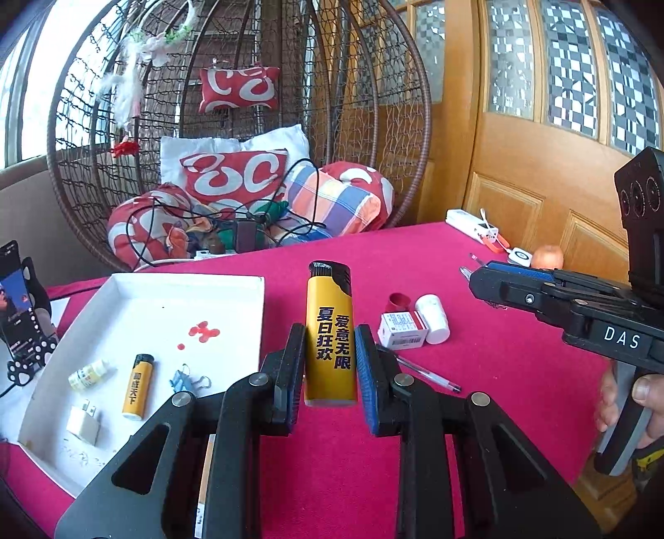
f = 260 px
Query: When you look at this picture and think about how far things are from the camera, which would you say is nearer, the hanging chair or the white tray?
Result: white tray
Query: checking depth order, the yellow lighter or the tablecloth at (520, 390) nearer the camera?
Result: yellow lighter
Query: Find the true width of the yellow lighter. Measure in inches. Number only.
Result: 0.9
